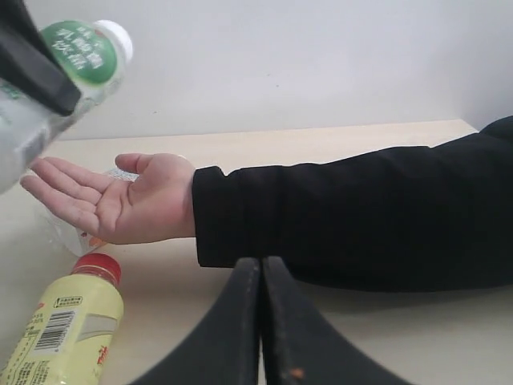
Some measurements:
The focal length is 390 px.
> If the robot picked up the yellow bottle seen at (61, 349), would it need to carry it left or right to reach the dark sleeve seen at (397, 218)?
right
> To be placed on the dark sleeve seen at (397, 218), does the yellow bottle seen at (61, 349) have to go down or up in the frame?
up
